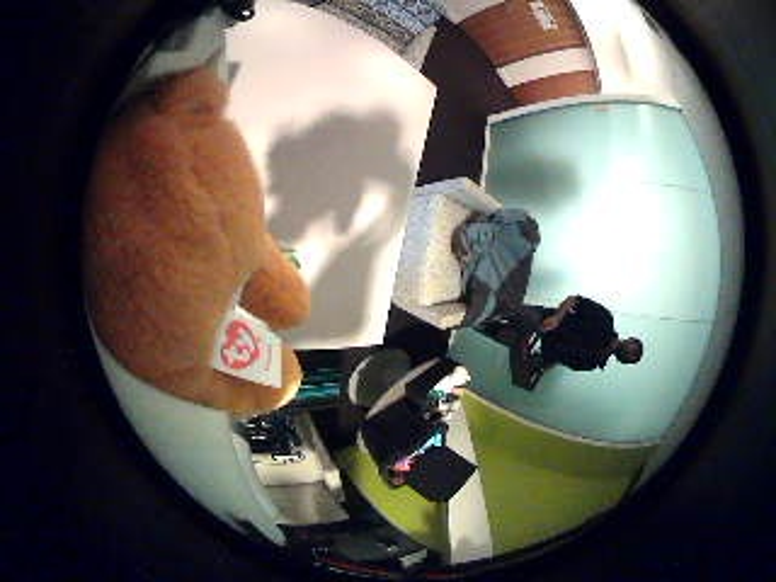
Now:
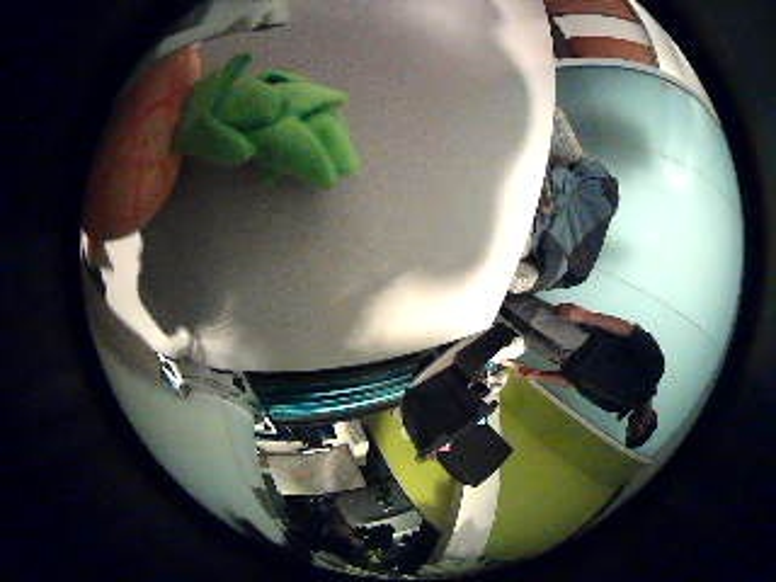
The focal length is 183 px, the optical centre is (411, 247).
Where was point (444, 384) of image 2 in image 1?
[400, 413]
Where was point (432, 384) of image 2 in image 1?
[389, 414]
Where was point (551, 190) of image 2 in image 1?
[466, 241]
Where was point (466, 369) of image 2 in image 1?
[417, 399]
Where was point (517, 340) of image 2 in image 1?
[460, 369]
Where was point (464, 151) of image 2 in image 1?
[335, 261]
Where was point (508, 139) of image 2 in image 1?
[361, 248]
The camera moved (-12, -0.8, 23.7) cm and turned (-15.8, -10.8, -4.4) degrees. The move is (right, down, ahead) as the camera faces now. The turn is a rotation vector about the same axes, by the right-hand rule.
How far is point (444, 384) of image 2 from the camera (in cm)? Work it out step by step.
In image 1: (400, 413)
Lens distortion: too large to triangulate
Estimated depth ≈ 72.8 cm
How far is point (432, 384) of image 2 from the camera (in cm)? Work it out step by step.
In image 1: (389, 414)
Lens distortion: too large to triangulate
Estimated depth ≈ 73.6 cm
